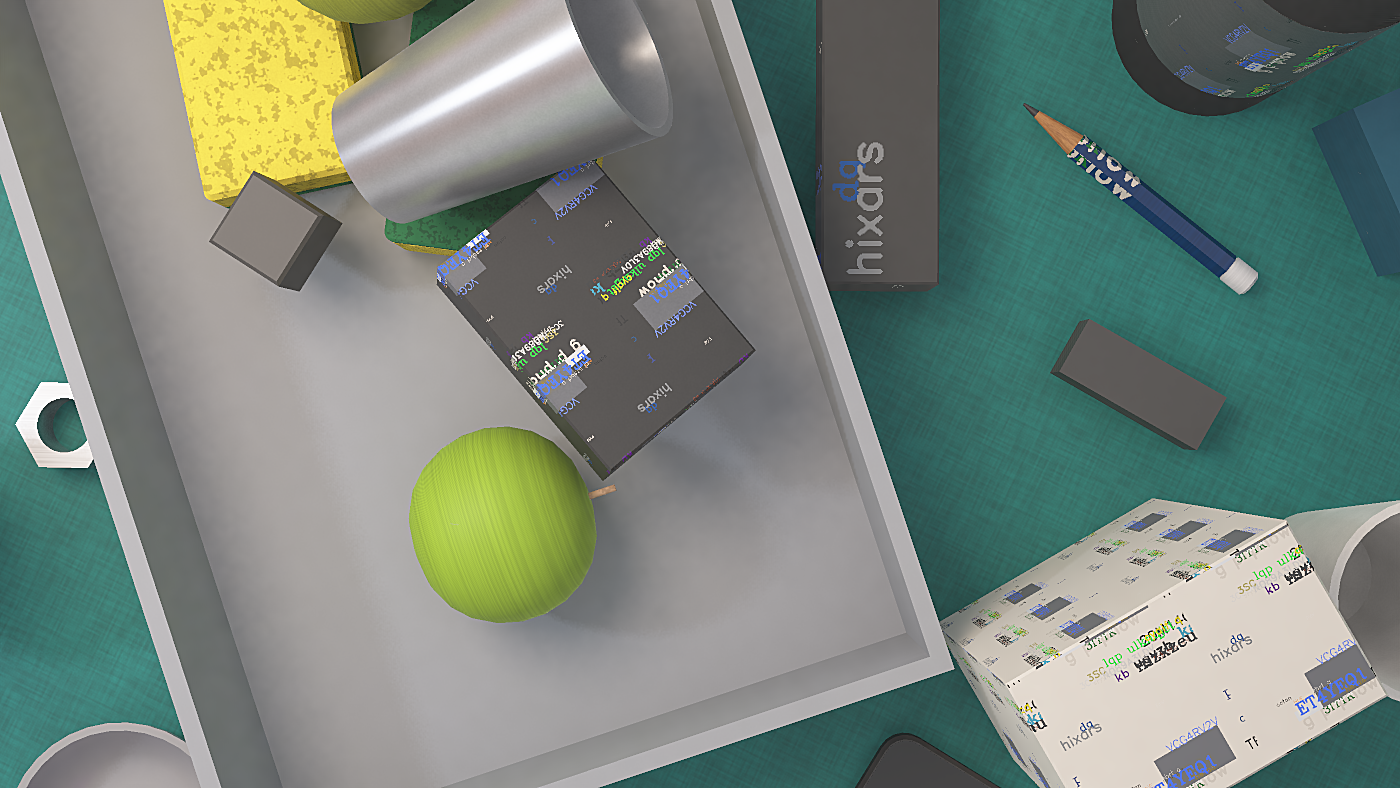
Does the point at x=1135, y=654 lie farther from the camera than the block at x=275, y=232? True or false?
false
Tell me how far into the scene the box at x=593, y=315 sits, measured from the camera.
around 62.6 cm
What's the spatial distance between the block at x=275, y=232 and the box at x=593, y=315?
around 11.8 cm
